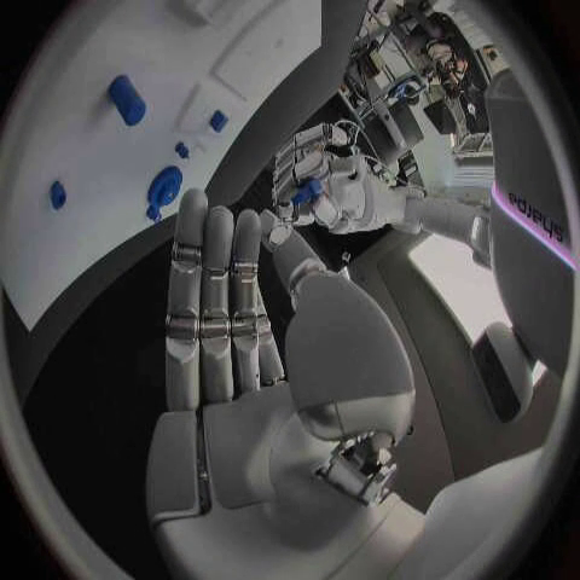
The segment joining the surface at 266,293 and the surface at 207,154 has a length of 94.1cm.
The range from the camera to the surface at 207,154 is 23.2cm.
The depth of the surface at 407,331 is 155.6cm.
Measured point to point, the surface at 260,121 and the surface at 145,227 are 29.7cm apart.
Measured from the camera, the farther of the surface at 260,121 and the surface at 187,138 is the surface at 260,121.
